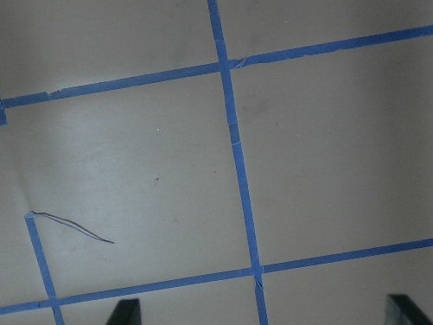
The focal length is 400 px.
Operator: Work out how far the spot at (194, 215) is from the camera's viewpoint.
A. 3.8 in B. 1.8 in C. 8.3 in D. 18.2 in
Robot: D
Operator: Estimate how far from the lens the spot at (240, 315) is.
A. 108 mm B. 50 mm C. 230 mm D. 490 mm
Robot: D
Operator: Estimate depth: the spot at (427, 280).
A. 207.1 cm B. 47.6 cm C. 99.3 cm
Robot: B
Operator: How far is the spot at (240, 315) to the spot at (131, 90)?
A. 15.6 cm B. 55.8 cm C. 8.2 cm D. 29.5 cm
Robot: D
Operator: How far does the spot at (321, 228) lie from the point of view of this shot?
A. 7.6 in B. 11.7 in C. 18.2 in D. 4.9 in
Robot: C
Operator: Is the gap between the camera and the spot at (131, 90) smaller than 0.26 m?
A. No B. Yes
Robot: A
